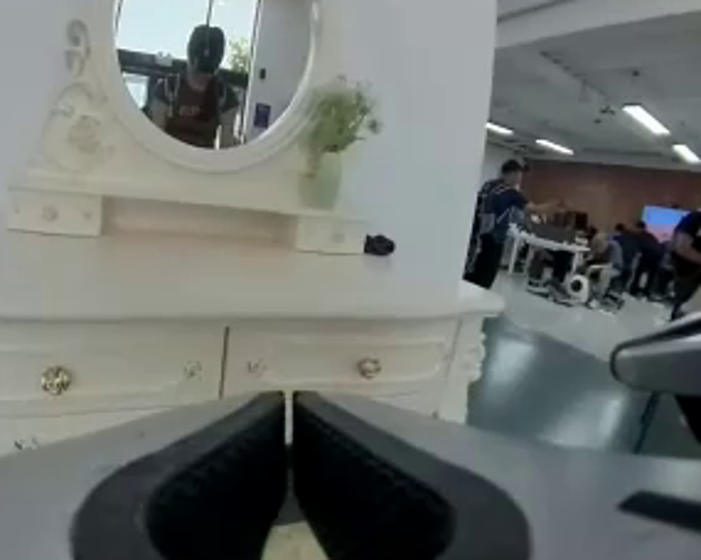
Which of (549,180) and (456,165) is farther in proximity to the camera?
(549,180)

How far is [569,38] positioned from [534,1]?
43.3 cm

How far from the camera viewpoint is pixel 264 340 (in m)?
0.470

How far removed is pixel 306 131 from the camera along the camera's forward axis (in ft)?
2.537

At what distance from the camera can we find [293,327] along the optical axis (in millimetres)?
482

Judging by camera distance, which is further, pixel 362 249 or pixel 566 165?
pixel 566 165

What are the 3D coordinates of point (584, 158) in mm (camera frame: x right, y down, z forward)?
(4742, -2218, 6716)

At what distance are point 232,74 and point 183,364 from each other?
606 mm

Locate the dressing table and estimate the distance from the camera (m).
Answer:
(153, 364), 0.403 m

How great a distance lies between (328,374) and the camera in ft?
1.742

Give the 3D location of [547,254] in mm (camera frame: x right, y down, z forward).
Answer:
(3338, -347, 6108)

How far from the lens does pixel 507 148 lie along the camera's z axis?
6.474m

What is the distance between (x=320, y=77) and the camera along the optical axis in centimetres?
75.8

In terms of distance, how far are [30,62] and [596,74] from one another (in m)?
4.917

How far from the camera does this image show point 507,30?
9.496ft

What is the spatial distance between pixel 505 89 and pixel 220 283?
5.160 metres

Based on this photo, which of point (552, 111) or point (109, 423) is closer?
point (109, 423)

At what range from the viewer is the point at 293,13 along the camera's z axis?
0.700 metres
